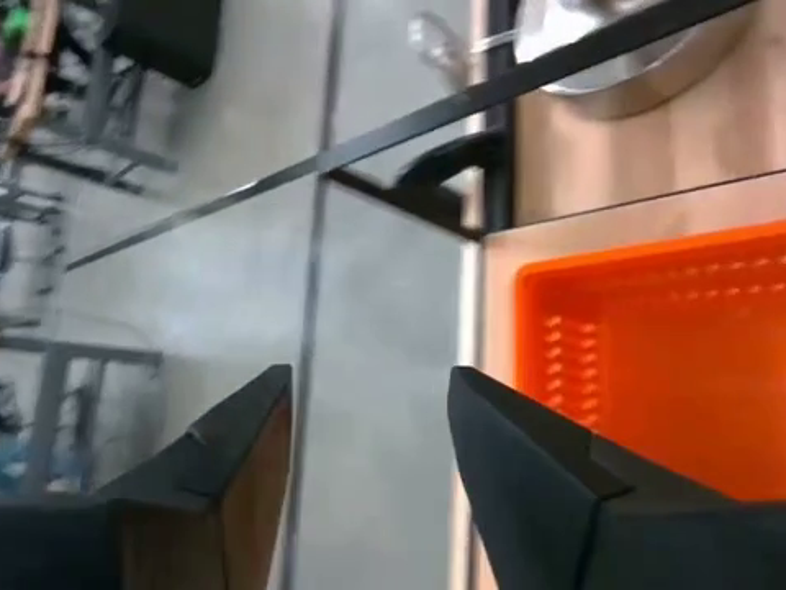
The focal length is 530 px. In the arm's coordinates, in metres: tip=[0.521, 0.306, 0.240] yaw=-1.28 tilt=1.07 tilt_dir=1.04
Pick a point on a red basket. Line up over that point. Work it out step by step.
Red basket: at (691, 361)
Going straight down, the gripper lands at: (716, 441)
Offset right in the image ≈ -0.002 m
Offset up in the image ≈ 0.035 m
Image right, in the arm's axes = (cos(yaw), sin(yaw)) = (cos(-1.28), sin(-1.28)) = (0.287, -0.958)
Image up, in the arm's axes = (-sin(yaw), cos(yaw)) = (0.958, 0.287)
Move = offset right × image right + offset up × image up = -0.002 × (0.287, -0.958) + 0.035 × (0.958, 0.287) = (0.033, 0.012) m
New position = tip + move = (0.521, 0.306) + (0.033, 0.012) = (0.554, 0.318) m
Distance to move = √(0.033² + 0.012²) = 0.035 m
Lined up before moving (within 0.02 m)? 0.035 ≥ 0.02, so no
